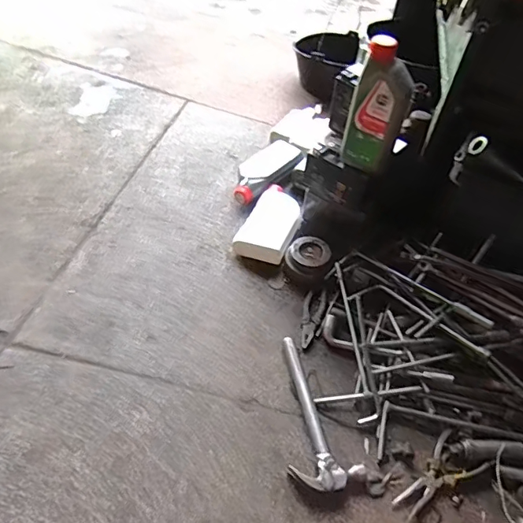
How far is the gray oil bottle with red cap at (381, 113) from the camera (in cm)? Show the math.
Opposite edges: (397, 41), (356, 169)
Physical size ≈ 24.5 cm
Apparent size = sqrt((397 - 356)^2 + (169 - 41)^2) = 134 px
Focal length ≈ 470 px
Depth = focal length * physical size / apparent size = 470 * 24.5 / 134 = 85.9 cm
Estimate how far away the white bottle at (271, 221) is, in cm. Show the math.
Opposite edges: (284, 191), (248, 258)
Physical size ≈ 18.0 cm
Apparent size = sqrt((284 - 248)^2 + (258 - 191)^2) = 76 px
Depth = focal length * physical size / apparent size = 470 * 18.0 / 76 = 111.3 cm
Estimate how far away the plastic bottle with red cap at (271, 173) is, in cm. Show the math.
Opposite edges: (233, 196), (299, 148)
Physical size ≈ 20.9 cm
Apparent size = sqrt((299 - 233)^2 + (196 - 148)^2) = 82 px
Depth = focal length * physical size / apparent size = 470 * 20.9 / 82 = 119.8 cm
